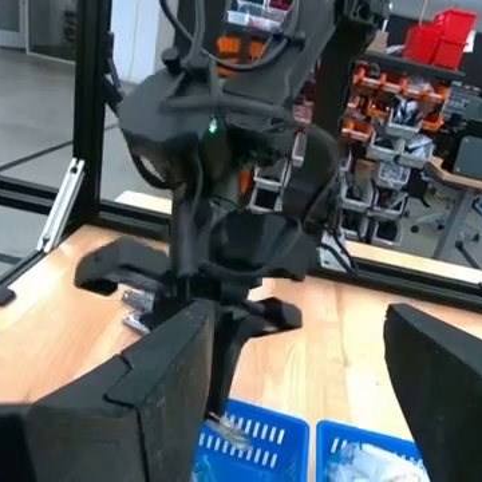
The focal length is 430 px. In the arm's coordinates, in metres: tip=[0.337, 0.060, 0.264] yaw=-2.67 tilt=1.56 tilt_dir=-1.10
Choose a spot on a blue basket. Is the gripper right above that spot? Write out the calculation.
Blue basket: pixel (273, 461)
Going straight down, the gripper lands: below the image
Error right in the image ≈ 0.048 m
Error up in the image ≈ 0.173 m
Image right, in the arm's axes = (cos(yaw), sin(yaw)) = (cos(-2.67), sin(-2.67)) = (-0.891, -0.454)
Image up, in the arm's axes = (-sin(yaw), cos(yaw)) = (0.454, -0.891)
Move = error right × image right + error up × image up = 0.048 × (-0.891, -0.454) + 0.173 × (0.454, -0.891) = (0.036, -0.176) m
New position = tip + move = (0.337, 0.060) + (0.036, -0.176) = (0.373, -0.116) m
Length of the move = √(0.036² + (-0.176)²) = 0.180 m
Lined up (within 0.02 m)? 0.180 ≥ 0.02, so no
